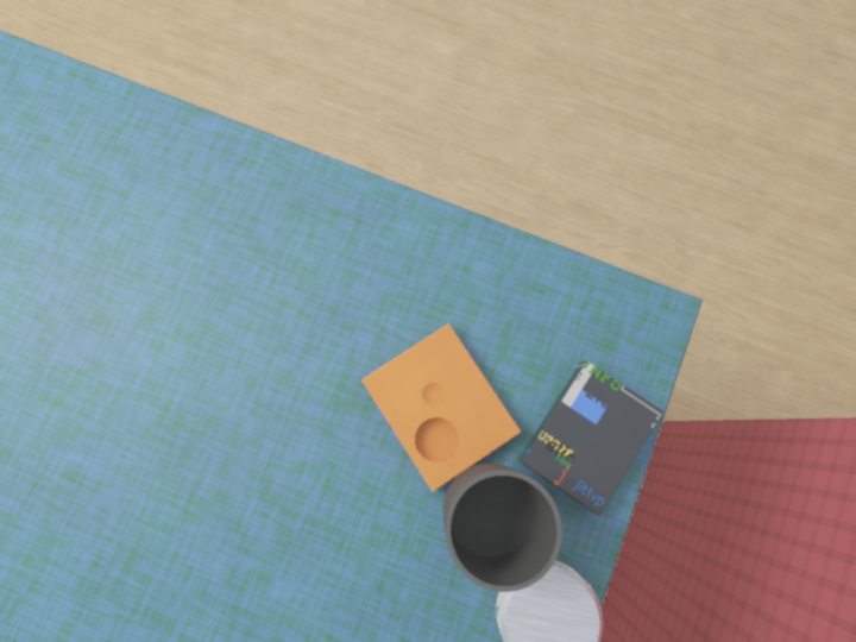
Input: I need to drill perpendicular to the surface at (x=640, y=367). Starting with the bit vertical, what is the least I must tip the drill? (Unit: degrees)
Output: 0 deg.
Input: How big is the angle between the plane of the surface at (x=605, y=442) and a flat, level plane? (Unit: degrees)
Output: 0 deg.
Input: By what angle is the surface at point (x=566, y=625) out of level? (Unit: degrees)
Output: 0 deg.
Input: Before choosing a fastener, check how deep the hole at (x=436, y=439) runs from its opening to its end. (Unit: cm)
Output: 1.1 centimeters.
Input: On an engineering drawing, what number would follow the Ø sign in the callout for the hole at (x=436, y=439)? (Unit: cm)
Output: 3.9 centimeters.
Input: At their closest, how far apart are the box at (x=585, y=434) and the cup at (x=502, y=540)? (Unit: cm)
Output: 0.8 centimeters.
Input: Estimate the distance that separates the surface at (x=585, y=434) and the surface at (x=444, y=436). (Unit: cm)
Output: 12.5 centimeters.
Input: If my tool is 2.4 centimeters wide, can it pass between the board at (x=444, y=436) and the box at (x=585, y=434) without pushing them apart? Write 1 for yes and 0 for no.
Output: 0
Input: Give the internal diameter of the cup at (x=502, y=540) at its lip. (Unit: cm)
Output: 7.8 centimeters.
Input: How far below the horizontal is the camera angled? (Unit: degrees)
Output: 80 deg.
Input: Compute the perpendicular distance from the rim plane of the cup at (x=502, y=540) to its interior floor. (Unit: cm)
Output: 9.5 centimeters.
